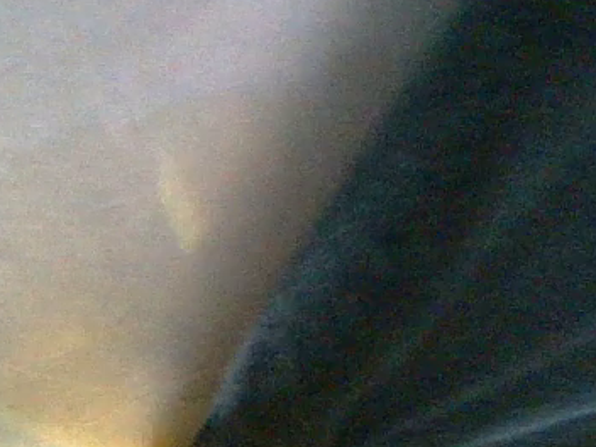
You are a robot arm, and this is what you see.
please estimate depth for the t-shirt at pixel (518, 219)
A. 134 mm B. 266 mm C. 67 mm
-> C.
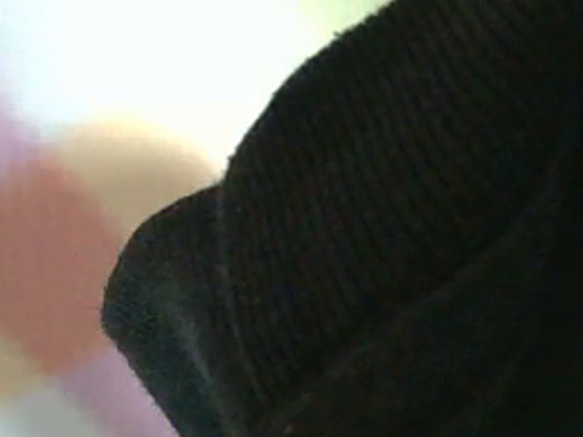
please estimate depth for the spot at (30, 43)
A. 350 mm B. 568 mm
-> A.
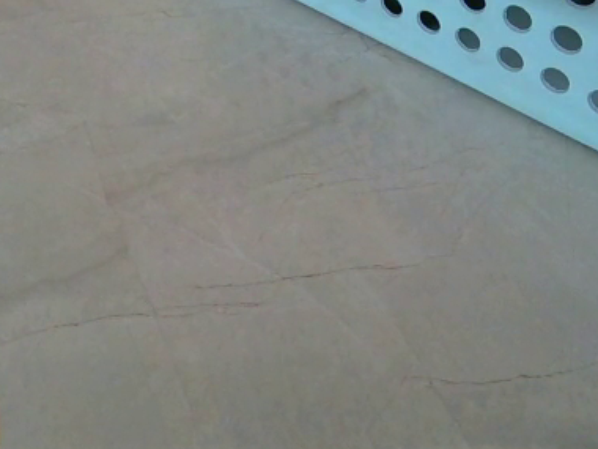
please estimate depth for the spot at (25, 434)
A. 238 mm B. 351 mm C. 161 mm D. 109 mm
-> C.
